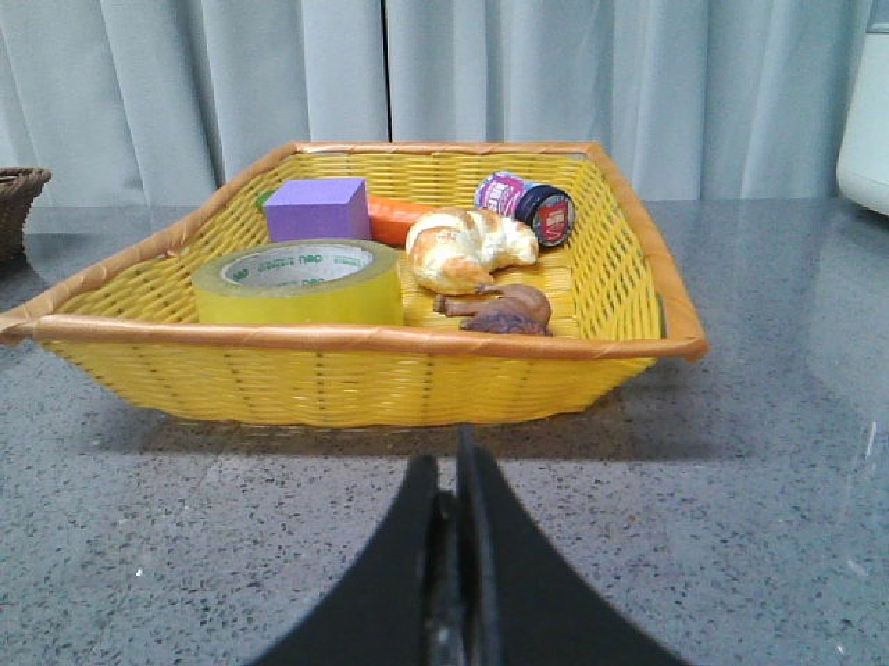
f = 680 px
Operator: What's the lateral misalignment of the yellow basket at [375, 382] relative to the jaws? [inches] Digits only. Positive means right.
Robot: -1.2
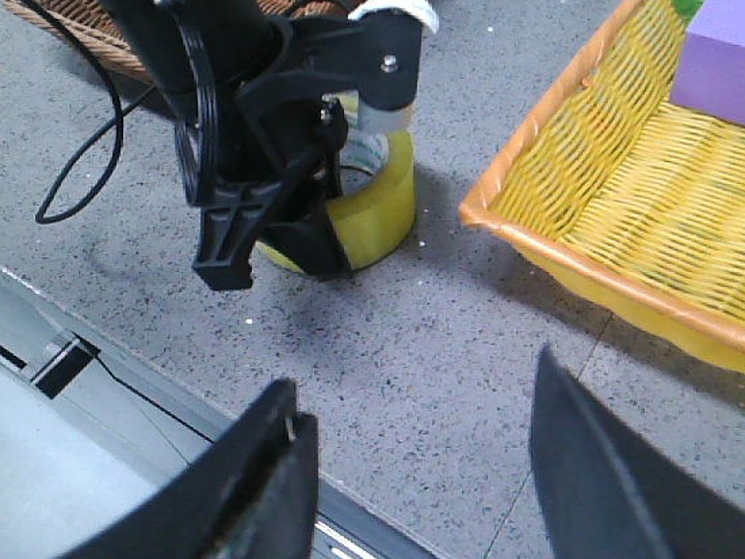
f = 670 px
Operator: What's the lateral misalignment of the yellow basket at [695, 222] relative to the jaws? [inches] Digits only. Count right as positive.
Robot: +6.6
